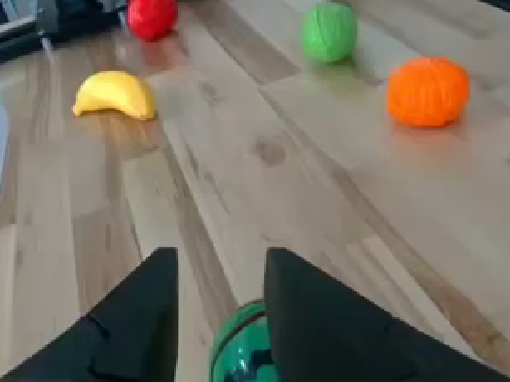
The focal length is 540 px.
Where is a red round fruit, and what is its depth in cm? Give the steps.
Location: (153, 2)
Opposite edges: (128, 13), (176, 13)
Apparent span = 176 − 128 = 48 px
Actual span ≈ 5.6 cm
Distance = focal length × actual span ÷ apparent span = 540 × 5.6 ÷ 48 = 63.0 cm
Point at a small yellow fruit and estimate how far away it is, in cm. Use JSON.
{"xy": [117, 92], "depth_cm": 49.6}
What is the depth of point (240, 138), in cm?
42.3
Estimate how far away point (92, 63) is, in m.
0.64
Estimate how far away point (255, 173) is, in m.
0.38
